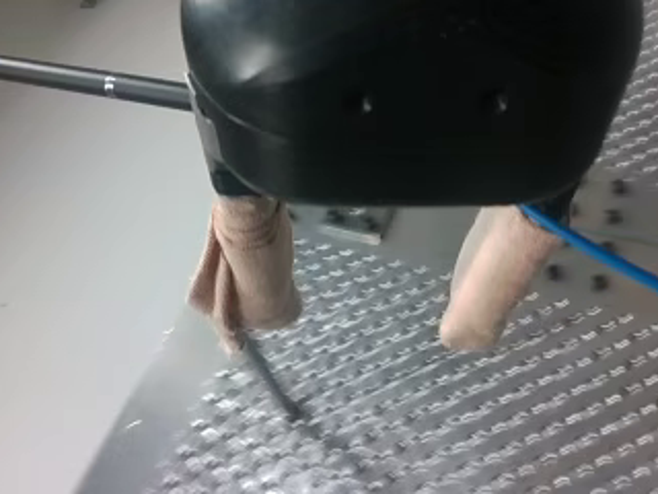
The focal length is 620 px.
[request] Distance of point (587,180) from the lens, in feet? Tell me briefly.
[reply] Looks like 1.6 feet.
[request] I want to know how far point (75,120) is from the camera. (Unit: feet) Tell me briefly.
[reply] Somewhere near 5.7 feet.
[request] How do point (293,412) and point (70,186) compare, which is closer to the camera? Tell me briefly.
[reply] That's point (293,412).
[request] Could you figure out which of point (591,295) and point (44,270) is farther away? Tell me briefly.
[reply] Point (44,270) is further.
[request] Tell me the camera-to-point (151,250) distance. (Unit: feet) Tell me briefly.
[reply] Approximately 4.6 feet.
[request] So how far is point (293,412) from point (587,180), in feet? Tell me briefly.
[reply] I get 0.9 feet.
